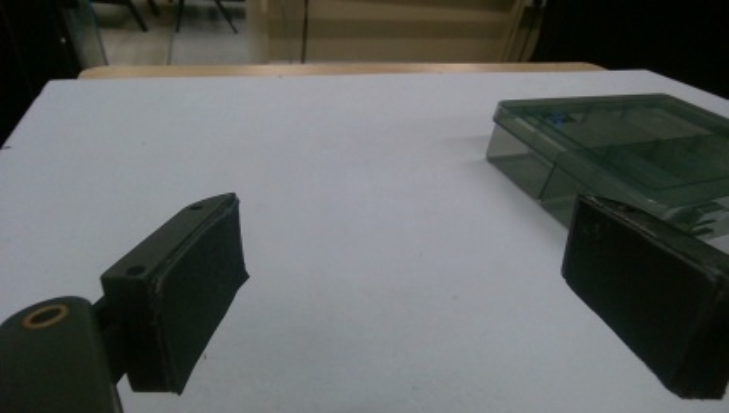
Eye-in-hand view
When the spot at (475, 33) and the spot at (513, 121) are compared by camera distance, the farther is the spot at (475, 33).
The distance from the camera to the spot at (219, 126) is 29.6 centimeters.
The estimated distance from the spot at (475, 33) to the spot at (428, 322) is 180.3 centimeters.
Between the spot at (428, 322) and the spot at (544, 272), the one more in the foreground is the spot at (428, 322).
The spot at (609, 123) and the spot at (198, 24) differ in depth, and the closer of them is the spot at (609, 123).
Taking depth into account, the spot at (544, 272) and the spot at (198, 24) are 349.3 centimeters apart.
